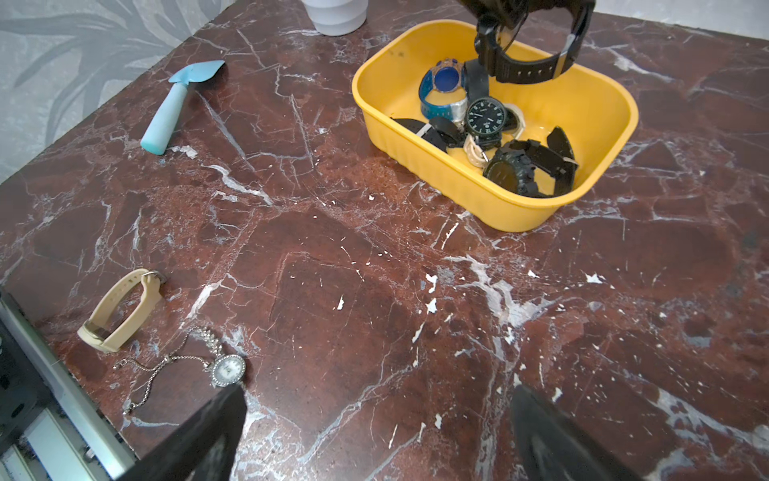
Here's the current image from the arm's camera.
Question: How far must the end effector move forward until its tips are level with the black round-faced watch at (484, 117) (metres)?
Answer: Roughly 0.237 m.

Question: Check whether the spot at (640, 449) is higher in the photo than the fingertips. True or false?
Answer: False.

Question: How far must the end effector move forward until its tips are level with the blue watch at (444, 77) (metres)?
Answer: Roughly 0.324 m.

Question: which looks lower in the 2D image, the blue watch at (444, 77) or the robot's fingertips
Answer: The robot's fingertips.

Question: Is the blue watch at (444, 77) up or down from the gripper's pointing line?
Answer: Up.

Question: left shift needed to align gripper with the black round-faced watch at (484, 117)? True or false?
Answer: False.

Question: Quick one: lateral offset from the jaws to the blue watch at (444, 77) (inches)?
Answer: Right 3.3 in.

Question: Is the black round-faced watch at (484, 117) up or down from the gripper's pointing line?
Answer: Up.

